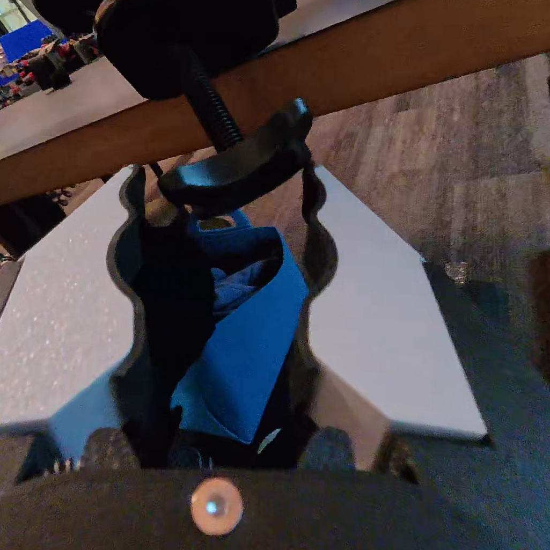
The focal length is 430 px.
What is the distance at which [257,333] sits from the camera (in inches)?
35.62

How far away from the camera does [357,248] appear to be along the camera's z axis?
0.099m

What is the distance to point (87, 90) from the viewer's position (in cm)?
31.3

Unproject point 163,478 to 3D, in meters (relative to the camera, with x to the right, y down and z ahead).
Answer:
(-0.014, 0.024, 0.055)

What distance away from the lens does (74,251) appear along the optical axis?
0.089m

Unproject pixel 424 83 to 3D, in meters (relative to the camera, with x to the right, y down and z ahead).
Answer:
(0.051, -0.067, 0.148)

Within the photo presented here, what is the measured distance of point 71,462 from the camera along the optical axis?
0.225 feet

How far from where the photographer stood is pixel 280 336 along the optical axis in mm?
986

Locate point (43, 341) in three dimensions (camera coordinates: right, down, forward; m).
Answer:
(-0.040, 0.011, 0.072)

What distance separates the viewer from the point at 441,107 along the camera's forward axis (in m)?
1.553

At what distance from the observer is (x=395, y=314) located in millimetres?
85

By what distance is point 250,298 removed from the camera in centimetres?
86.3
